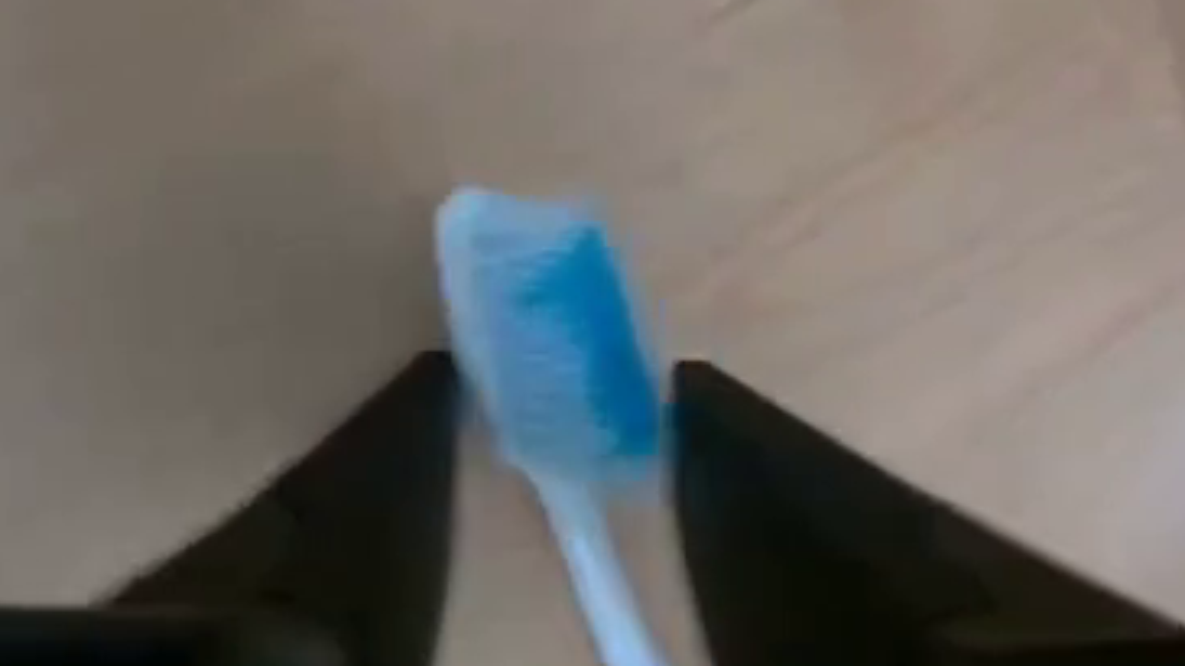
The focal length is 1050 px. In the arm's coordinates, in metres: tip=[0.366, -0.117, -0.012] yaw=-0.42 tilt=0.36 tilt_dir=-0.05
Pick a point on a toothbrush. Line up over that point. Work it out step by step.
Toothbrush: at (550, 349)
Spot straight below the gripper: (558, 401)
Gap right in the picture ≈ -0.004 m
Gap up in the picture ≈ 0.008 m
Picture right, in the arm's axes = (cos(yaw), sin(yaw)) = (cos(-0.42), sin(-0.42)) = (0.913, -0.408)
Picture up, in the arm's axes = (-sin(yaw), cos(yaw)) = (0.408, 0.913)
Move = gap right × picture right + gap up × picture up = -0.004 × (0.913, -0.408) + 0.008 × (0.408, 0.913) = (0.000, 0.009) m
New position = tip + move = (0.366, -0.117) + (0.000, 0.009) = (0.366, -0.108) m
Length of the move = √(0.000² + 0.009²) = 0.009 m
Lined up already (within 0.02 m)? 0.009 < 0.02, so yes
